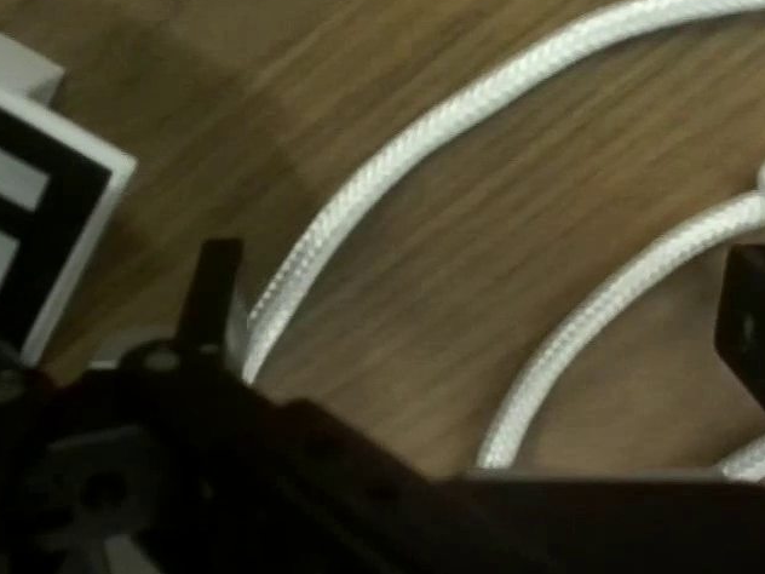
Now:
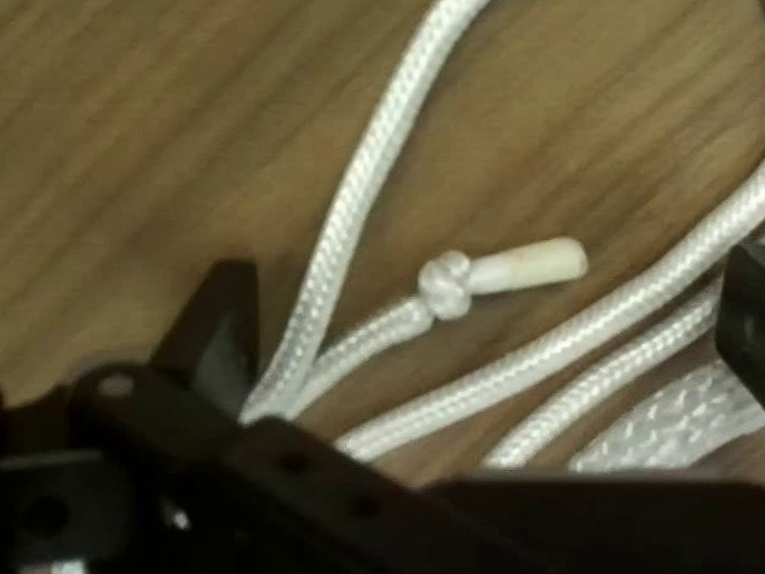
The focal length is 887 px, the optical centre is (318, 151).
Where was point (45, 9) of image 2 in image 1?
[637, 135]
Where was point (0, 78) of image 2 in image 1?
[586, 186]
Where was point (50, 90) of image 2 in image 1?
[622, 200]
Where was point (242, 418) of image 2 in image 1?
on the gripper
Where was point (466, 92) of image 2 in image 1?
out of view
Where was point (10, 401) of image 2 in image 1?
on the gripper
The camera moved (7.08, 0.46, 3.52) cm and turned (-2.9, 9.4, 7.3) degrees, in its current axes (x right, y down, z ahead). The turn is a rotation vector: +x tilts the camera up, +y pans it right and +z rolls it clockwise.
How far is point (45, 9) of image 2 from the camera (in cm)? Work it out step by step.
Same point in image 1: (637, 135)
Lens distortion: small
Corrected for the turn = (637, 135) rotated by (2.9, -9.4, -7.3) degrees = (474, 62)
Disparity in x = 474 − 45 = 429 px
Pixels from centre = 474 − 318 = 156 px
Depth = (focal length × move right − pixels from centre × move ahead) / disparity = (887 × 7.08 − 156 × 3.52) / 429 = (6279.96 − 549.12) / 429 = 5730.84 / 429 = 13.4 cm
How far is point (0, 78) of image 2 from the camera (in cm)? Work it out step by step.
Same point in image 1: (586, 186)
Lens distortion: small
Corrected for the turn = (586, 186) rotated by (2.9, -9.4, -7.3) degrees = (433, 117)
Disparity in x = 433 − 0 = 433 px
Pixels from centre = 433 − 318 = 115 px
Depth = (focal length × move right − pixels from centre × move ahead) / disparity = (887 × 7.08 − 115 × 3.52) / 433 = (6279.96 − 404.8) / 433 = 5875.16 / 433 = 13.6 cm
